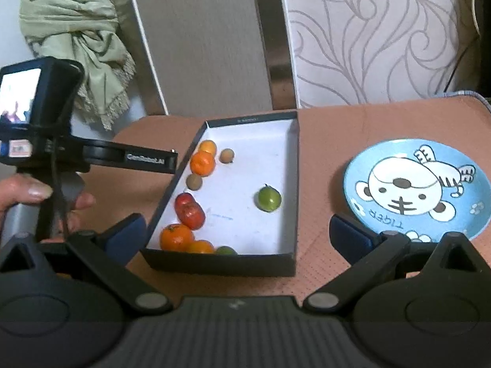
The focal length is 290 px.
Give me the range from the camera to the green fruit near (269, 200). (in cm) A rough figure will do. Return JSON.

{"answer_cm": 36}

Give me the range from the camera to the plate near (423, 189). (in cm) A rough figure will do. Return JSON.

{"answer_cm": 33}

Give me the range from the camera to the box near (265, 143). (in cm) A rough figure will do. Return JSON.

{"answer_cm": 51}

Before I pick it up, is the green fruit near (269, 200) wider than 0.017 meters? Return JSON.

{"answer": true}

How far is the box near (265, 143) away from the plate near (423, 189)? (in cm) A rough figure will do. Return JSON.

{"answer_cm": 27}

